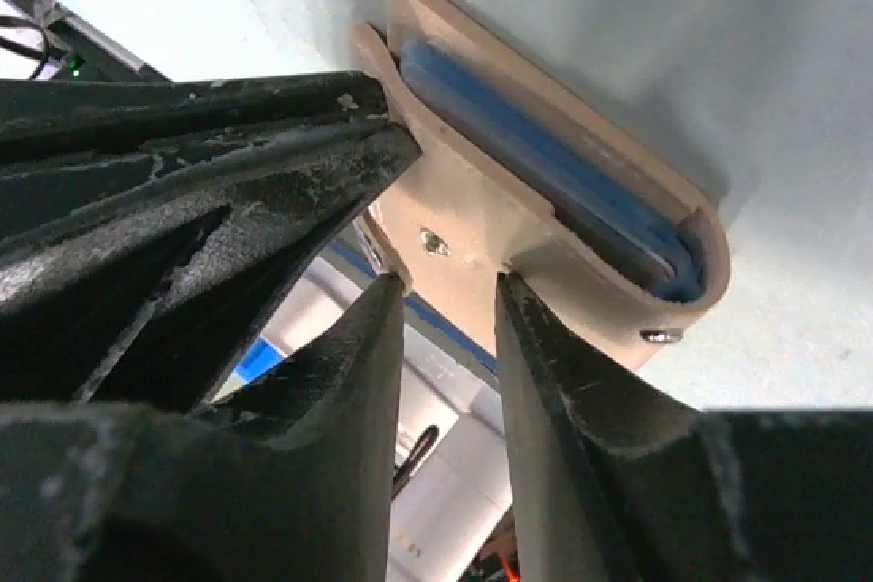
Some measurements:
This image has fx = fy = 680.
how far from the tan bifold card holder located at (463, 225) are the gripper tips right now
Roughly 19 millimeters.
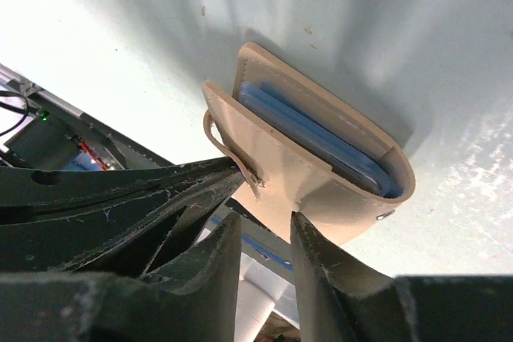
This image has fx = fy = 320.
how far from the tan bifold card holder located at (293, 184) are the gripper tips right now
Roughly 30 millimeters.
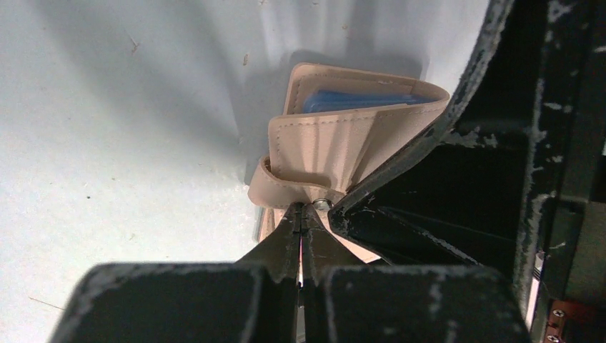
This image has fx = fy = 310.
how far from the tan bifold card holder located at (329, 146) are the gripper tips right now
Roughly 38 millimeters.
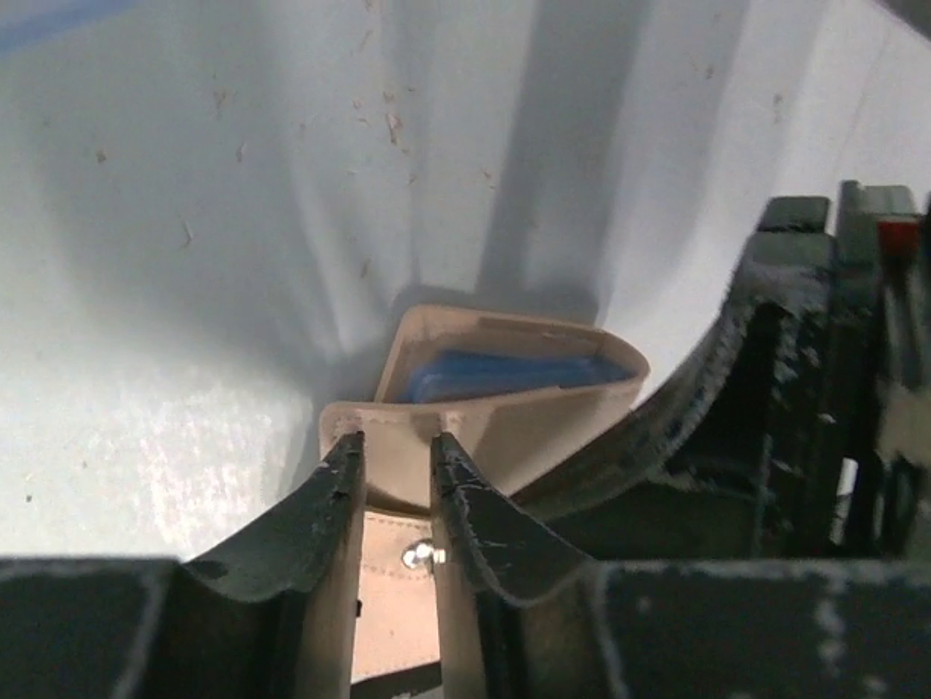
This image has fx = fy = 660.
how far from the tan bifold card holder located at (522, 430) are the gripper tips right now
Roughly 34 millimeters.
